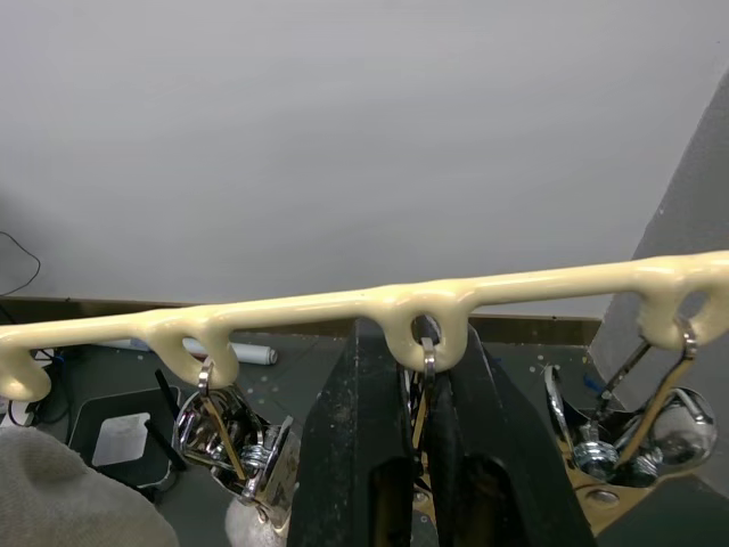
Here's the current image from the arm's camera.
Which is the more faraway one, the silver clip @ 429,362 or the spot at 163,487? The spot at 163,487, by depth.
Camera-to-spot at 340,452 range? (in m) 0.062 m or so.
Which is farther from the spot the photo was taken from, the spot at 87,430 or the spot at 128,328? The spot at 87,430 is further away.
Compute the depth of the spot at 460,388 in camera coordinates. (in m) Somewhere near 0.068 m.
